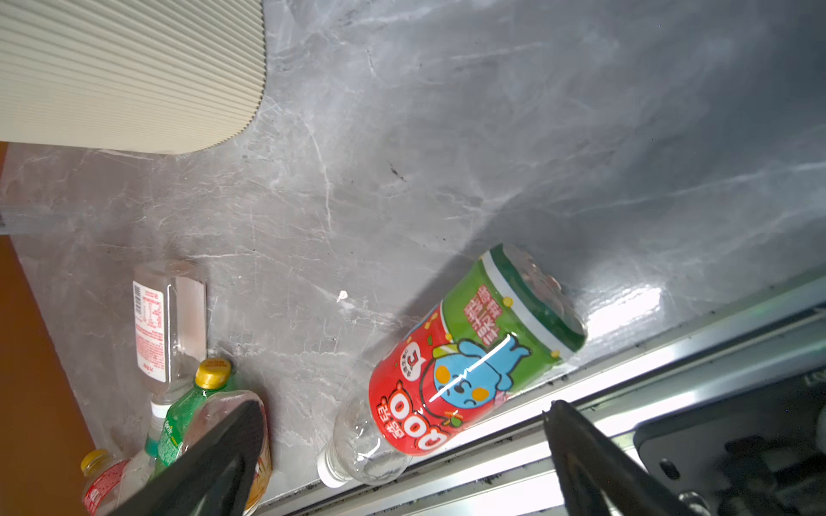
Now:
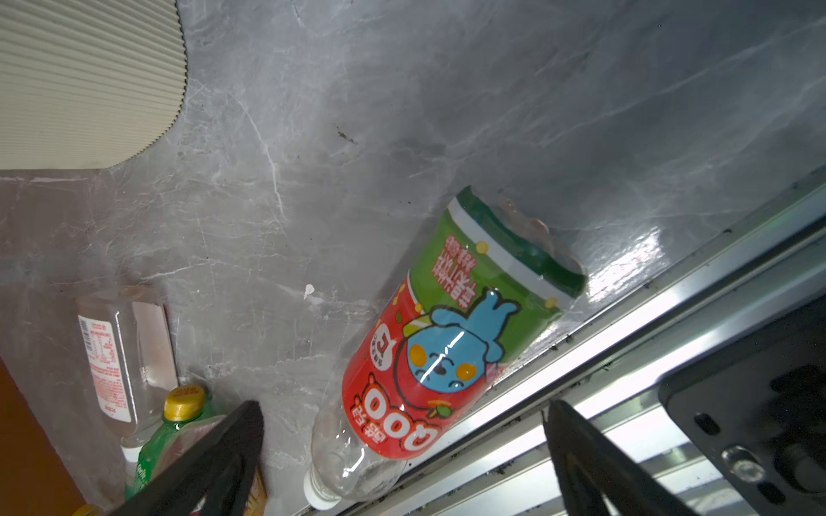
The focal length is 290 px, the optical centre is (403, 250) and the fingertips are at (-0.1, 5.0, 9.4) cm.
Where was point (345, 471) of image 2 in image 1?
[360, 456]
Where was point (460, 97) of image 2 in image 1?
[501, 163]
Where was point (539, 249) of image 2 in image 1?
[552, 311]
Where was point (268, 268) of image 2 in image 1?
[308, 269]
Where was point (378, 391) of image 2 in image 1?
[404, 397]
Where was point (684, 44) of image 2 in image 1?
[691, 161]
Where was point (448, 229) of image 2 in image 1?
[481, 279]
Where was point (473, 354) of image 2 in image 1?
[488, 381]
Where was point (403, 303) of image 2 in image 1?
[435, 329]
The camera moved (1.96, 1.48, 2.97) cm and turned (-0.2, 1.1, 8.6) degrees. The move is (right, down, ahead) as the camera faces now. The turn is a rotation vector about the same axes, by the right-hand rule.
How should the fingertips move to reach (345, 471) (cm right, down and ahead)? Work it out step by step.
Match in image 1: (360, 456)
Lens distortion: small
With the camera's turn undone = (360, 456) rotated by (0.2, -1.1, -8.6) degrees = (386, 459)
Parallax in x = 386 − 345 = 41 px
Pixels from centre = 386 − 403 = -17 px
Depth = (focal length × move right − pixels from centre × move ahead) / parallax = (290 × 1.96 − (-17) × 2.97) / 41 = (568.4 − (-50.49)) / 41 = 618.89 / 41 = 15.1 cm
Right of the camera ≈ -3.0 cm
Down from the camera ≈ 10.9 cm
Offset = (right, down, depth) − fingertips = (-3.0, 10.9, 15.1) − (-0.1, 5.0, 9.4) = (-2.9, 5.9, 5.7) cm
Between the fingers? no
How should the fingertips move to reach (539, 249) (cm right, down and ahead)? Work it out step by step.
Match in image 1: (552, 311)
Lens distortion: small, but non-square pixels can throw off triangulation
Depth ≈ 9.8 cm
Right of the camera = (x − centre x) × depth / focal length = (539 − 403) × 9.8 / 290 = 4.6 cm
Down from the camera = (y − centre y) × depth / focal length = (249 − 250) × 9.8 / 290 = 0.0 cm
Offset = (right, down, depth) − fingertips = (4.6, 0.0, 9.8) − (-0.1, 5.0, 9.4) = (4.7, -5.0, 0.4) cm
Between the fingers? no
